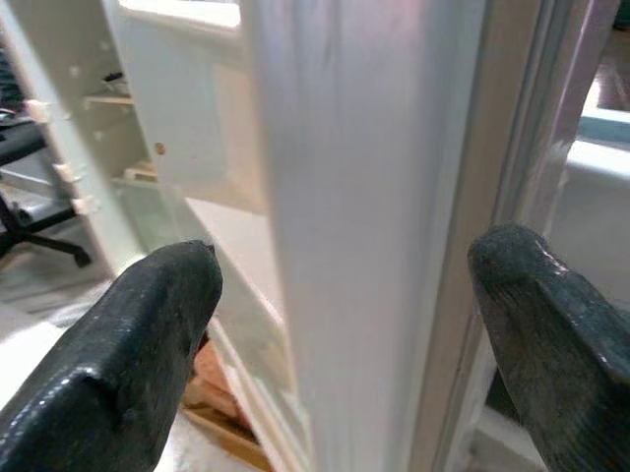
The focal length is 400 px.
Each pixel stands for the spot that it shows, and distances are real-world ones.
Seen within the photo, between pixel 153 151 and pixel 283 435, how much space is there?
0.40m

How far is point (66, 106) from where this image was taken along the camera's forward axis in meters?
0.73

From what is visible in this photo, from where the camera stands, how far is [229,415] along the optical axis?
0.81 m

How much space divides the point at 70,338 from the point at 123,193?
0.89 metres

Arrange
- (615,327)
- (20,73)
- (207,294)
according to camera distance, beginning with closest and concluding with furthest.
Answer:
1. (615,327)
2. (207,294)
3. (20,73)

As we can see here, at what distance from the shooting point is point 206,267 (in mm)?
93

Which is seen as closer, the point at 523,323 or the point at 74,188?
the point at 523,323

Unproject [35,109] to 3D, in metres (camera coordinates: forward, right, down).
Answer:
(0.697, -0.483, -0.210)

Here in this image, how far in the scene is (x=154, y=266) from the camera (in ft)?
0.26

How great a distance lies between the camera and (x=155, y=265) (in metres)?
0.08

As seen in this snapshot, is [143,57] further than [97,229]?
No

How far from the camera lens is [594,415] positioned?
60mm

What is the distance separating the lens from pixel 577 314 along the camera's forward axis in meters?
0.06

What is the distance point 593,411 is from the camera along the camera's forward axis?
6.0 centimetres

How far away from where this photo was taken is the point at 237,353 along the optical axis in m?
0.55

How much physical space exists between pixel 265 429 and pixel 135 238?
58.1 cm

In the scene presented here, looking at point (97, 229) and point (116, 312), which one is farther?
point (97, 229)

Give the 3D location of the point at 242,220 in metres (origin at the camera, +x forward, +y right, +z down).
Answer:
(0.428, -0.076, -0.011)

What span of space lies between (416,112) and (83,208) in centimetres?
82.9

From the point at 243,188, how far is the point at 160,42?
6.68 inches

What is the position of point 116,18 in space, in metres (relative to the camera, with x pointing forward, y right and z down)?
(0.395, -0.194, -0.209)

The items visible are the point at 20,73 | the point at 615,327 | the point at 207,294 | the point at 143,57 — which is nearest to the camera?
the point at 615,327

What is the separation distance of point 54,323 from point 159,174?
940 mm
